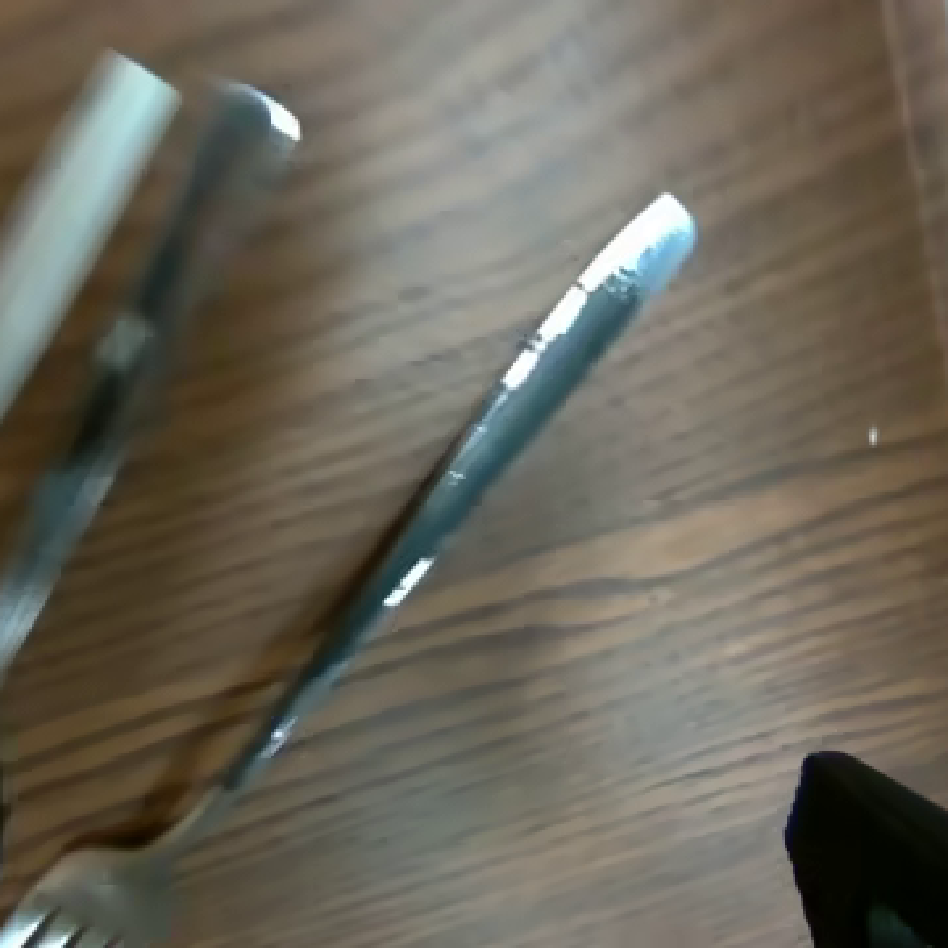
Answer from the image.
<question>Does the distance from the fingertips to the metal handle at (248, 135), in a straight line, come to more than 0.05 meters?
A) No B) Yes</question>
<answer>B)</answer>
<question>Seen in the photo, is the metal handle at (248, 135) positioned left or right of the metal fork at (96, 904)?
A) left B) right</question>
<answer>B)</answer>
<question>With the metal fork at (96, 904) as the reference, is the metal handle at (248, 135) down or up on screen?
A) down B) up</question>
<answer>B)</answer>
